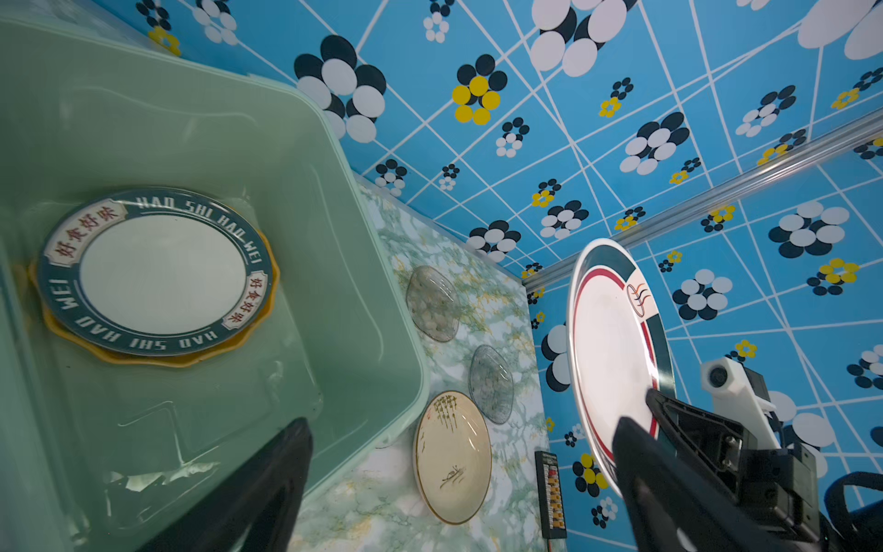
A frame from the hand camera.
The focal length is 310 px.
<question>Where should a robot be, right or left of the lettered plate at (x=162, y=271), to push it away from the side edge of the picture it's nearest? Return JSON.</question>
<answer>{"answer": "left"}</answer>
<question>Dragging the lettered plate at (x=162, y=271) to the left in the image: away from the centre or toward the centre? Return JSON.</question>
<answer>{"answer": "away from the centre"}</answer>
